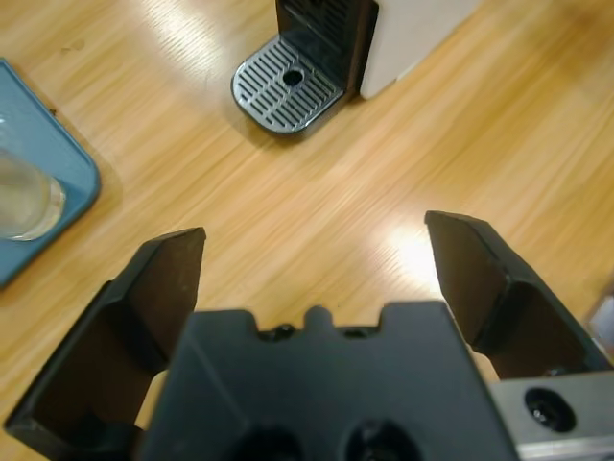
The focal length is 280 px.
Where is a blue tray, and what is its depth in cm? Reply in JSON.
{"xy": [48, 146], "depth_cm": 25.7}
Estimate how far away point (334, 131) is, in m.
0.268
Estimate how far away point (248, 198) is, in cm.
25.5
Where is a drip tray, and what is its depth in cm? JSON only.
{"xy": [280, 88], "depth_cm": 24.6}
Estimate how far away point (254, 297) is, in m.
0.239
